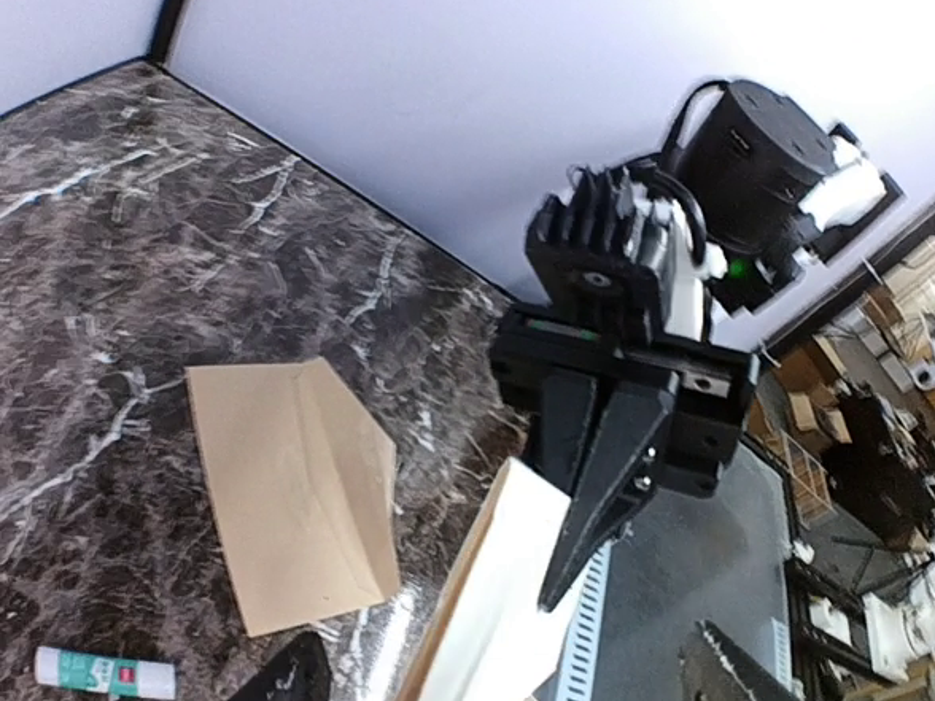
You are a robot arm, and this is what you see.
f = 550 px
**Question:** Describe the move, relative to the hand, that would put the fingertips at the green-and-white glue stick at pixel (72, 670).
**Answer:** Left 24.9 cm, down 16.1 cm, forward 6.3 cm

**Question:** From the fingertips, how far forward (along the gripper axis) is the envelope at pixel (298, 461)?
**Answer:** 28.4 cm

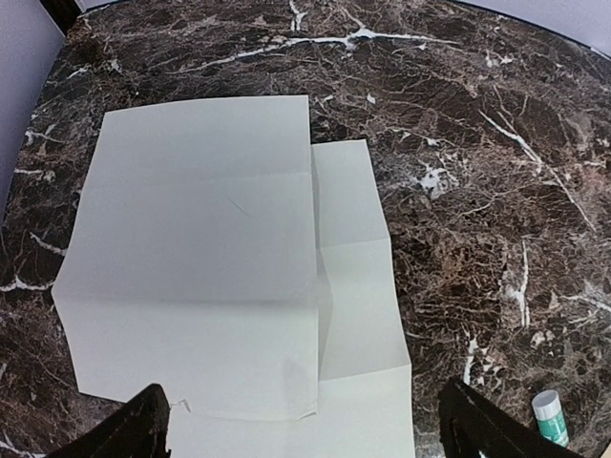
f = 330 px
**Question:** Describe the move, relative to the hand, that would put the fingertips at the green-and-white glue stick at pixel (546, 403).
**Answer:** Right 19.1 cm, down 10.8 cm, forward 4.7 cm

